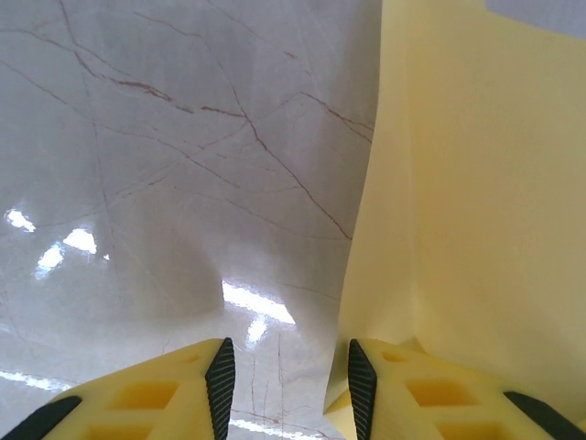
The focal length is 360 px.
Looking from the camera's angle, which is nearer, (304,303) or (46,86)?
(46,86)

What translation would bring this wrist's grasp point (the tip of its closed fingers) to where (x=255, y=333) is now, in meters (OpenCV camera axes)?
(-0.011, -0.001, 0.017)

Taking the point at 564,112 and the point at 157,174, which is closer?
the point at 157,174

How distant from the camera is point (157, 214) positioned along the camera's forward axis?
88mm

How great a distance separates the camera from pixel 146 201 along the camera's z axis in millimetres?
86

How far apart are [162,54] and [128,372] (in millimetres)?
66

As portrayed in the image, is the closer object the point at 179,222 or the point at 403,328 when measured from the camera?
the point at 179,222

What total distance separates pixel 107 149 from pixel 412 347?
0.12 meters

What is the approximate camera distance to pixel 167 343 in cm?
10.3

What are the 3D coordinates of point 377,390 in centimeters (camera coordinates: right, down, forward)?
(1.7, 3.1, 6.6)

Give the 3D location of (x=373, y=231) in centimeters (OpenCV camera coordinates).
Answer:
(2.6, 0.3, 10.9)

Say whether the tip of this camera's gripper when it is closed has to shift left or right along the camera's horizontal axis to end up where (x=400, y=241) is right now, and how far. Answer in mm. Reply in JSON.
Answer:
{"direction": "right", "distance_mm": 35}

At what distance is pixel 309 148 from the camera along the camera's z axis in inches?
3.62

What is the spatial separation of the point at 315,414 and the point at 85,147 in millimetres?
114

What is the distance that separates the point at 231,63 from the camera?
0.08 m

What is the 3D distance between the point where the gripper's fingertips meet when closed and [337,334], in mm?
29

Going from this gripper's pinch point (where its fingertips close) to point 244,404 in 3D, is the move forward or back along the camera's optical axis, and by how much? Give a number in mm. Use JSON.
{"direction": "forward", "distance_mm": 26}

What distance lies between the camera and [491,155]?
109mm

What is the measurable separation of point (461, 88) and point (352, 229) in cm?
5.0

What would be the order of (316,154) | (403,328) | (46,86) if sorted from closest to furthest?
(46,86) → (316,154) → (403,328)

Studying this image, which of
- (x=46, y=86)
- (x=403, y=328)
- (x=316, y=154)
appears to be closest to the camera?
(x=46, y=86)

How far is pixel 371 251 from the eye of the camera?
0.365 feet

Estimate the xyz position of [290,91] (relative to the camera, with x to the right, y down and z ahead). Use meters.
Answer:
(0.001, -0.031, 0.086)

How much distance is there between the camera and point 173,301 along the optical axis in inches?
3.87

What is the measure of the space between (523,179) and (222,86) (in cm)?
9.9

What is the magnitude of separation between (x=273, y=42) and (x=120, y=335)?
8.5 cm

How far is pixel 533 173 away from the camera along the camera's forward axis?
11.6cm
